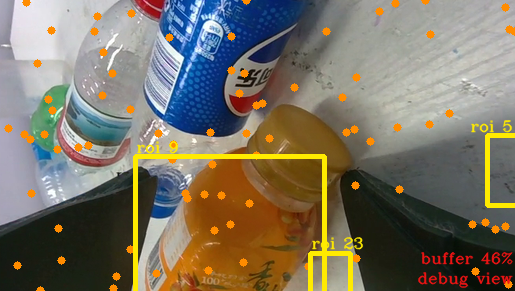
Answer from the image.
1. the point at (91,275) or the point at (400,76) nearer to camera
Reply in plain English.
The point at (91,275), by the look of it.
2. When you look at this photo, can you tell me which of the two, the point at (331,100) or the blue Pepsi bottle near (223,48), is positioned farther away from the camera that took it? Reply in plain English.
the point at (331,100)
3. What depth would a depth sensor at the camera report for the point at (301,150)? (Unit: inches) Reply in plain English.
About 5.1 inches.
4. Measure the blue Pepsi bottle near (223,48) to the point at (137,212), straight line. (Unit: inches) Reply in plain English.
It comes to 2.8 inches.
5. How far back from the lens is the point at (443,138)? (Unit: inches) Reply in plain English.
That's 4.8 inches.
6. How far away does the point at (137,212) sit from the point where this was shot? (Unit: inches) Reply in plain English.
It's roughly 5.0 inches from the lens.
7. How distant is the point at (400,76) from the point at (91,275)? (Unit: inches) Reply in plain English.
roughly 4.8 inches
